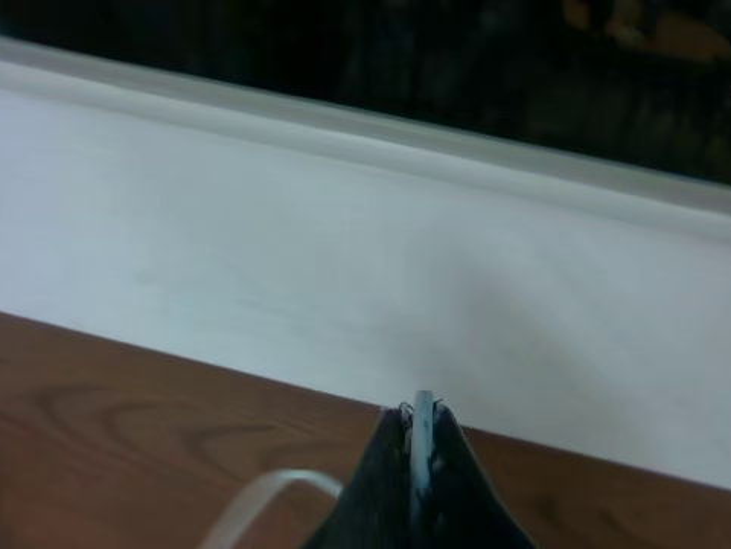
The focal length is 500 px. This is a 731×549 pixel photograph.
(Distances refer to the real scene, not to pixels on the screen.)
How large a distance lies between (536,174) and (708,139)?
0.557 feet

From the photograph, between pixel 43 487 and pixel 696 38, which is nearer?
pixel 696 38

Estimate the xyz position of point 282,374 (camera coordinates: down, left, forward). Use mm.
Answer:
(132, 108, 668)

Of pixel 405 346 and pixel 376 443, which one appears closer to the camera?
pixel 376 443

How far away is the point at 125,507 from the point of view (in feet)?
1.813

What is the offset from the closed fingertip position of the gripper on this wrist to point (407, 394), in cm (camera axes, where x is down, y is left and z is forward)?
(11.8, -4.6, 53.4)

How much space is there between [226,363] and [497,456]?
14.83 inches

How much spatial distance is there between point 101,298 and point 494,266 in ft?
1.630

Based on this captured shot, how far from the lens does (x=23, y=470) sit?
0.578 metres

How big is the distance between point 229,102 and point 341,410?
398 millimetres

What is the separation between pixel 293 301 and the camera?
56.7 centimetres

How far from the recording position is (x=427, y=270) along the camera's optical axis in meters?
0.487

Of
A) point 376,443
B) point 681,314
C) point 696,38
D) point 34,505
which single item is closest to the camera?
point 376,443

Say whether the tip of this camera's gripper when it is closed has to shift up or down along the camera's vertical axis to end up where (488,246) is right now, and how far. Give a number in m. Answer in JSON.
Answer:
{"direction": "up", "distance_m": 0.060}

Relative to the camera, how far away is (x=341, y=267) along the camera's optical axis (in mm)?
514

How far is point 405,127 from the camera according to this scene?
440 mm

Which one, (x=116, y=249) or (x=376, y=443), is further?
(x=116, y=249)

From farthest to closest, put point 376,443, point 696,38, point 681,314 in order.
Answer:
point 681,314 → point 696,38 → point 376,443

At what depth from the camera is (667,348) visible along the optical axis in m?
0.472

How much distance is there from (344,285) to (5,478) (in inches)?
16.82

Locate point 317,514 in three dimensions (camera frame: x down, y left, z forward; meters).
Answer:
(0.267, 0.052, 0.555)

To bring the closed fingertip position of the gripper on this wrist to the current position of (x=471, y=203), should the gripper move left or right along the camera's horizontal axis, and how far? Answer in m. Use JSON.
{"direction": "right", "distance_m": 0.085}

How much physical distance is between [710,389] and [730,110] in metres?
0.285

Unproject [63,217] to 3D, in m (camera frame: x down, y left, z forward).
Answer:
(-0.063, 0.332, 0.572)

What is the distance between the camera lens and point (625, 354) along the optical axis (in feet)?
1.610

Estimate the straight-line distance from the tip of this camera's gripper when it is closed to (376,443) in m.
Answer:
0.014

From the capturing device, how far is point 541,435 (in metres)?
0.617
